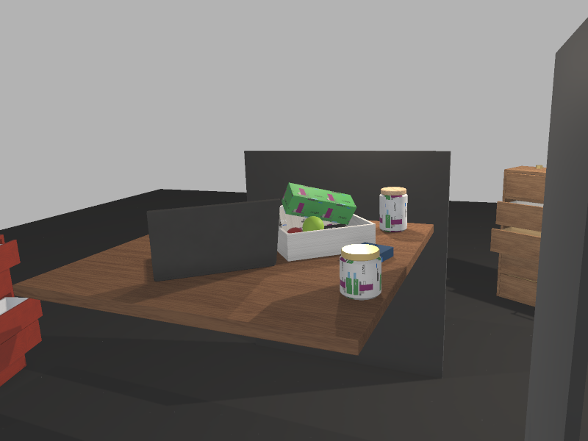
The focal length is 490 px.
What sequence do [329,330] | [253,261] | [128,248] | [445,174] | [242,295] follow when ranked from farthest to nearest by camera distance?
[445,174] > [128,248] > [253,261] > [242,295] > [329,330]

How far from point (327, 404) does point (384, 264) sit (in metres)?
0.93

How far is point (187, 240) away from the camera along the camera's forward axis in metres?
1.16

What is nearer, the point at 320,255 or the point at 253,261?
the point at 253,261

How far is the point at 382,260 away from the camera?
127.8 cm

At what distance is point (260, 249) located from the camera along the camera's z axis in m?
1.24

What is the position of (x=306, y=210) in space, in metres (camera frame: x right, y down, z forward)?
(0.035, -0.029, 1.408)

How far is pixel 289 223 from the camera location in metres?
1.51

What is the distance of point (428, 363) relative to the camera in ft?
6.92

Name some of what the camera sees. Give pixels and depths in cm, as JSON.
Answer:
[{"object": "jar", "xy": [360, 271], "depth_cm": 101.6}, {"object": "box", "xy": [318, 203], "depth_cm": 140.3}, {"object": "laptop", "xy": [213, 238], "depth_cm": 117.8}]

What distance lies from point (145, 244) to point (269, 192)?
2.660 feet

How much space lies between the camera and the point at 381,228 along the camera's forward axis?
158.7 cm

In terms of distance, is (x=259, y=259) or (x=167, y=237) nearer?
(x=167, y=237)

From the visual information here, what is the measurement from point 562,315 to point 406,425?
1.12 meters

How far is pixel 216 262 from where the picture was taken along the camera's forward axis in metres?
1.22

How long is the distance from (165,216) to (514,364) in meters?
1.79

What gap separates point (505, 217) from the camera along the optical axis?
8.954ft

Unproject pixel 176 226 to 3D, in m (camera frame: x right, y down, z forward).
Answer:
(-0.272, 0.014, 1.130)
